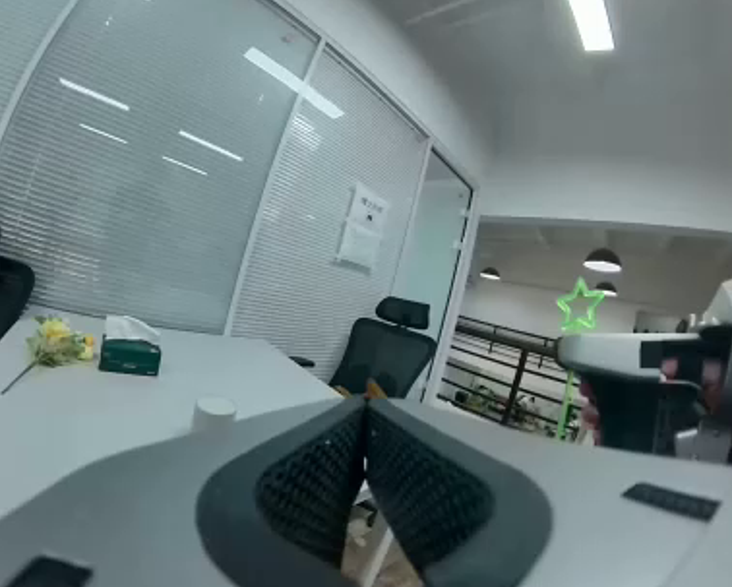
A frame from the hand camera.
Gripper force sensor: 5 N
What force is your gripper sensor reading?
My gripper force sensor is reading 5 N.

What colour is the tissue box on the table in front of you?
The tissue box is dark green.

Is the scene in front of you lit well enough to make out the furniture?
Yes, the room is lit well enough to make out the furniture clearly.

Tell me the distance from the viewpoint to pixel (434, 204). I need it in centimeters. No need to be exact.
roughly 230 centimeters

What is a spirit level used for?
A spirit level is used to check whether a surface is perfectly horizontal or vertical.

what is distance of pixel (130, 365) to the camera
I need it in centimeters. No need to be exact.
roughly 63 centimeters

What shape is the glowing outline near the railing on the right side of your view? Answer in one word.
Star

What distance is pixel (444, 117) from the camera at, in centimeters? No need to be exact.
roughly 209 centimeters

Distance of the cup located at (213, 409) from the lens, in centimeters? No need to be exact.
roughly 49 centimeters

